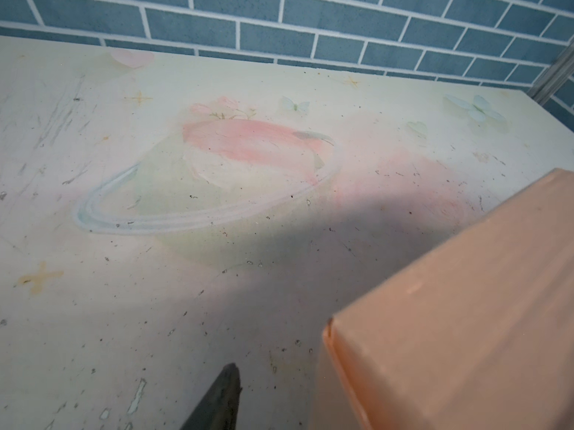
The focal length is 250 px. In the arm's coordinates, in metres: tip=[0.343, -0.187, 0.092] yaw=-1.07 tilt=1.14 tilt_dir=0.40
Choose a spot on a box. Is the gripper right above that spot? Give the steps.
Box: pixel (523, 347)
Going straight down, the gripper lands at: (271, 390)
Gap right in the picture ≈ 0.053 m
Gap up in the picture ≈ -0.001 m
Picture right, in the arm's axes = (cos(yaw), sin(yaw)) = (cos(-1.07), sin(-1.07)) = (0.480, -0.877)
Picture up, in the arm's axes = (-sin(yaw), cos(yaw)) = (0.877, 0.480)
Move = gap right * picture right + gap up * picture up = 0.053 * (0.480, -0.877) + (-0.001) * (0.877, 0.480) = (0.025, -0.047) m
Target = tip + move = (0.343, -0.187) + (0.025, -0.047) = (0.368, -0.234) m
Distance to move = sqrt(0.025^2 + (-0.047)^2) = 0.053 m
Lined up (within 0.02 m)? 0.053 >= 0.02, so no
